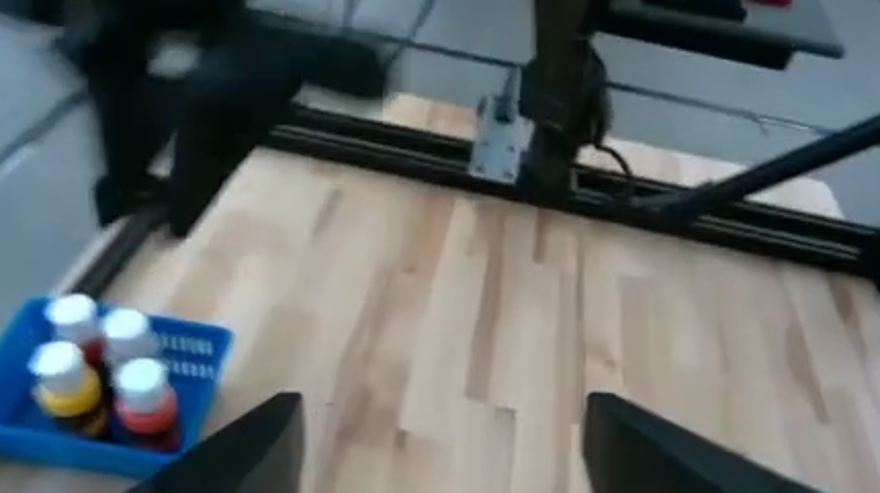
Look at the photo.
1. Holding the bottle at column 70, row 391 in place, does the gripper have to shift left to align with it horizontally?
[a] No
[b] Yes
b
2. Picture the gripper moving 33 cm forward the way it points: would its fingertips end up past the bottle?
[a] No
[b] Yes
b
